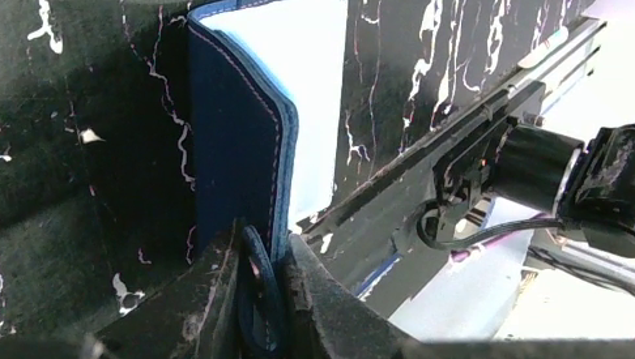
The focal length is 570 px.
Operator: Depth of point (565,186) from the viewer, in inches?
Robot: 16.8in, roughly.
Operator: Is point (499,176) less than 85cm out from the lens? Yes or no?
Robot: yes
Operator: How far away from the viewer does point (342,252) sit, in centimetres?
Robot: It's roughly 33.0cm from the lens.
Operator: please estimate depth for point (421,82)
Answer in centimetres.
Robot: 33.4cm, roughly.
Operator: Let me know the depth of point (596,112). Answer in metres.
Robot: About 0.701m.
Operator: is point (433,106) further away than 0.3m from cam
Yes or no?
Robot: yes
